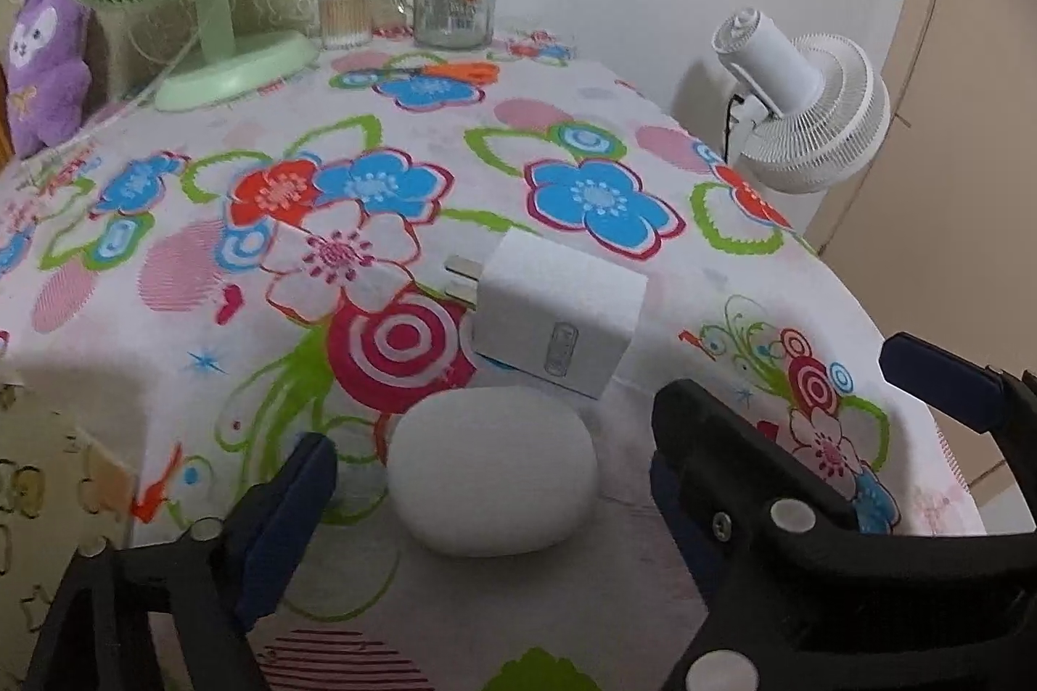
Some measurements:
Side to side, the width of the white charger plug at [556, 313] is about 4.2 cm.
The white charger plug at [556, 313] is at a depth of 11.9 cm.
